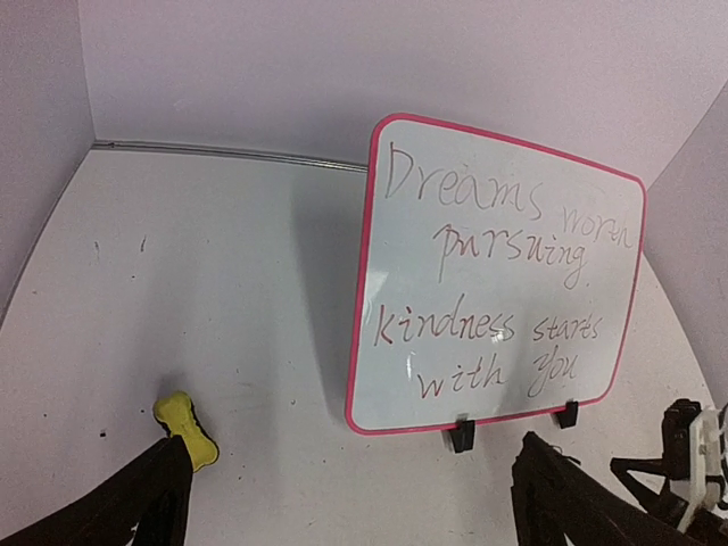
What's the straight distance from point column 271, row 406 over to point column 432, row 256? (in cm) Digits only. 20.5
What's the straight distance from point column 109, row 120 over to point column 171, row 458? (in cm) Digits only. 63.4
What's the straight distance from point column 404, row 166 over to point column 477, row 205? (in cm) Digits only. 7.4
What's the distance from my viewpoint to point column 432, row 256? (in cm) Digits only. 32.1
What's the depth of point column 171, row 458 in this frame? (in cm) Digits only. 8.3
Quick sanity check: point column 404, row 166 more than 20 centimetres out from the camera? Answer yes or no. yes
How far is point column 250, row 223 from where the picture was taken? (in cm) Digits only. 48.5
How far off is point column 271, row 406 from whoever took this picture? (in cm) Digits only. 34.7
